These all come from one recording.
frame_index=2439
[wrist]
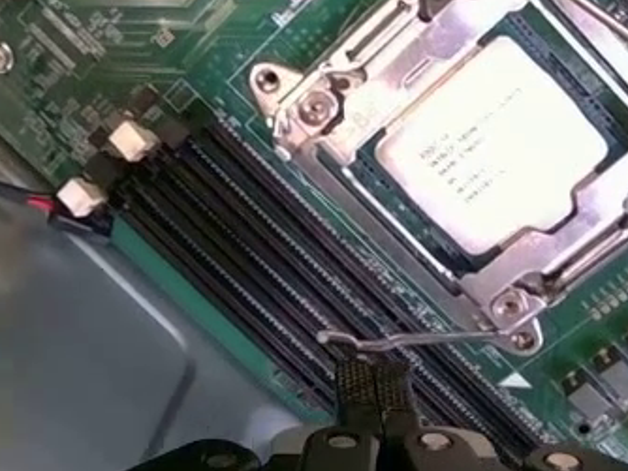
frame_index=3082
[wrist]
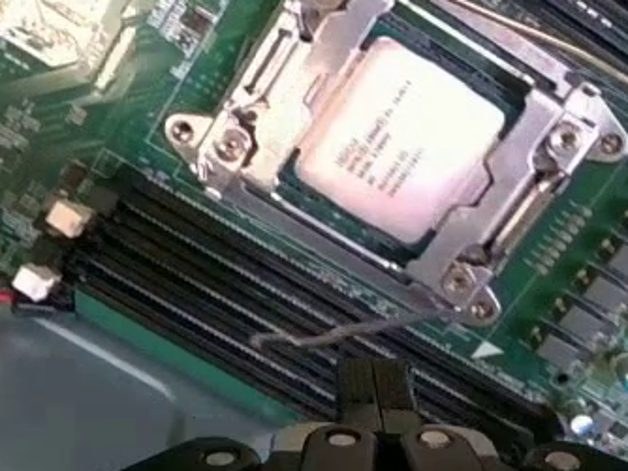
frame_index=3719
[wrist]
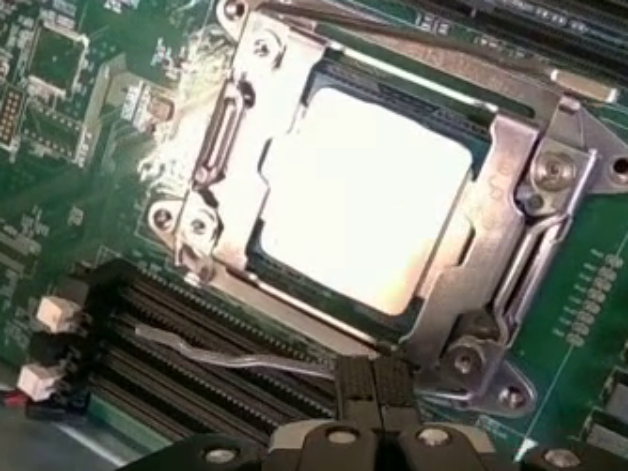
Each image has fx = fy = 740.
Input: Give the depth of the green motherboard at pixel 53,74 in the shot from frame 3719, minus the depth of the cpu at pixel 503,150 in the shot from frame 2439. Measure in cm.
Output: 2.9 centimetres
